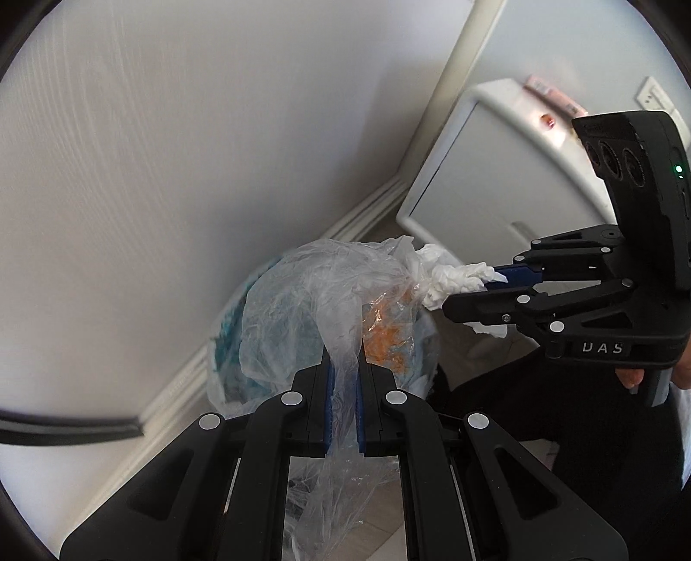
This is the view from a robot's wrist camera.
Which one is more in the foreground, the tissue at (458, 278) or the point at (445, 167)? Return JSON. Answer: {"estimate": "tissue at (458, 278)"}
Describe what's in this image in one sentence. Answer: Black gripper jaws hold a clear plastic bag over a lined bin on the floor, while a second hand-held gripper on the right holds a crumpled white tissue.
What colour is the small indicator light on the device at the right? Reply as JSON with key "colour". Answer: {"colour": "green"}
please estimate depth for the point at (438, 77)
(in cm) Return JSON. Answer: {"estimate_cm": 41.2}
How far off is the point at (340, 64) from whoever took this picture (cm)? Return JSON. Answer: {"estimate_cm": 22.0}
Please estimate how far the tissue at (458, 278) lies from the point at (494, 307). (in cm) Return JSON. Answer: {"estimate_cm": 3.1}
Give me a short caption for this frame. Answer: Two grippers handling waste over a bin
